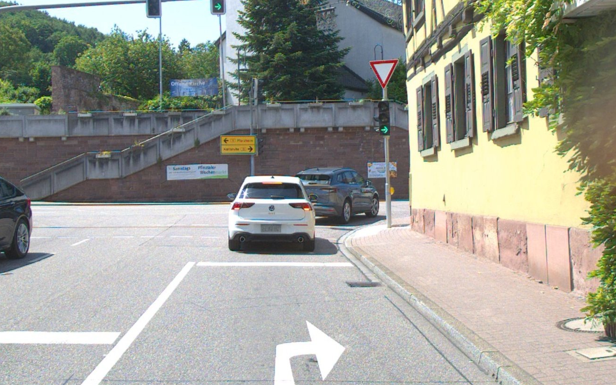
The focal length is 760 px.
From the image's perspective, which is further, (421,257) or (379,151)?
(379,151)

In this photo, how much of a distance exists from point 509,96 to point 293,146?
1292 inches

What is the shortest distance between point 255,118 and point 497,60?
107ft

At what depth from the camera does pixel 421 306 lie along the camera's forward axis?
8722mm

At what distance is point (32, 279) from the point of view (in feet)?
36.2

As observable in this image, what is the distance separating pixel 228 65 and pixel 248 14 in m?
10.0

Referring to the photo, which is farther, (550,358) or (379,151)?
(379,151)

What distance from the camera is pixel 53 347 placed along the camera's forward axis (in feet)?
21.5

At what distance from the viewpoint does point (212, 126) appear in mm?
43349

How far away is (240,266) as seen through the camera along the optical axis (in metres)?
12.5

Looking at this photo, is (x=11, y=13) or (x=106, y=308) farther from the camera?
(x=11, y=13)

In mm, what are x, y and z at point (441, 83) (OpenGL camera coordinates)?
(2654, 2062, -15020)

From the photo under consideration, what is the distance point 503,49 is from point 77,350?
763cm

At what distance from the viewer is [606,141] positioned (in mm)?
6179

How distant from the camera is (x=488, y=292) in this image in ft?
29.2

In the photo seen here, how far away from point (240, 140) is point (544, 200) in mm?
34206

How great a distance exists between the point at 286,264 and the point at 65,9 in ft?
44.5

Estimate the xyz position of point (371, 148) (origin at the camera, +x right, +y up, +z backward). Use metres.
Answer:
(3.67, 2.45, -44.15)

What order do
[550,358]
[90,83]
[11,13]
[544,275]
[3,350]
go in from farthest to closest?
1. [90,83]
2. [11,13]
3. [544,275]
4. [3,350]
5. [550,358]

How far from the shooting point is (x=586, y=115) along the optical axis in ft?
21.2

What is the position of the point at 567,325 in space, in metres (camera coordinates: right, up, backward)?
(2.35, -1.15, -6.93)

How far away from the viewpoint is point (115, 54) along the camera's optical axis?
202ft

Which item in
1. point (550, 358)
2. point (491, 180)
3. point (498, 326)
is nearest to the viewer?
point (550, 358)
